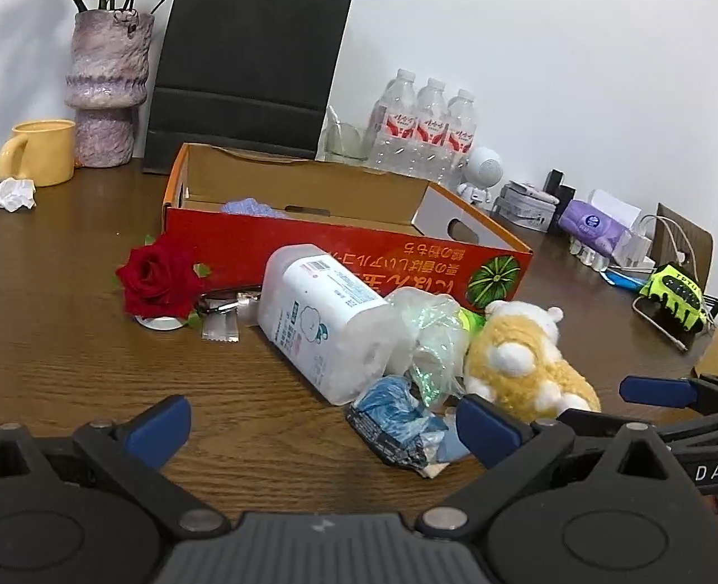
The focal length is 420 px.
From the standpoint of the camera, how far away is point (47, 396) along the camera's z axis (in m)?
0.176

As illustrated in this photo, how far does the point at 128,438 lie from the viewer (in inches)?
3.57

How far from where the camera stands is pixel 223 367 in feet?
0.797

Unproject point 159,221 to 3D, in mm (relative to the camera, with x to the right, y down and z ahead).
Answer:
(-211, -76, 404)

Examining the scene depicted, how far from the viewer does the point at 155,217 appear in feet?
1.351

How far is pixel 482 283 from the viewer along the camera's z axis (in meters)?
0.377

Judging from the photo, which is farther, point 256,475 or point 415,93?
point 415,93

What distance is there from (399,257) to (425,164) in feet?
1.523

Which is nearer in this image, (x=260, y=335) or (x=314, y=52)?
(x=260, y=335)

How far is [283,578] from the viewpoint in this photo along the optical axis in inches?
1.80

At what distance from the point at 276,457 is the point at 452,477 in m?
0.097

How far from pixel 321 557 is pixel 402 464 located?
0.556ft

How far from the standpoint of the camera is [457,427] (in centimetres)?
13.5

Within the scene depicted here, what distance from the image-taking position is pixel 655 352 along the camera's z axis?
17.88 inches

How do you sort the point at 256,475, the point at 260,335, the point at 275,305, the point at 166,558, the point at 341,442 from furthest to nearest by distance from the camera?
1. the point at 260,335
2. the point at 275,305
3. the point at 341,442
4. the point at 256,475
5. the point at 166,558

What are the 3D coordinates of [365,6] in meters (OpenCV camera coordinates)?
(0.022, -0.495, 0.604)

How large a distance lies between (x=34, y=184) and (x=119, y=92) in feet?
0.579

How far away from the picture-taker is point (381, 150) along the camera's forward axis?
705 mm

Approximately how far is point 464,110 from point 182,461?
0.740 m

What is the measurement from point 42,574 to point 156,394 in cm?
18.6

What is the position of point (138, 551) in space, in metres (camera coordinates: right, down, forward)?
(-0.031, 0.038, 0.045)

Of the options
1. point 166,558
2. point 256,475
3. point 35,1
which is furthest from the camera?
point 35,1

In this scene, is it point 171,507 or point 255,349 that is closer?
point 171,507
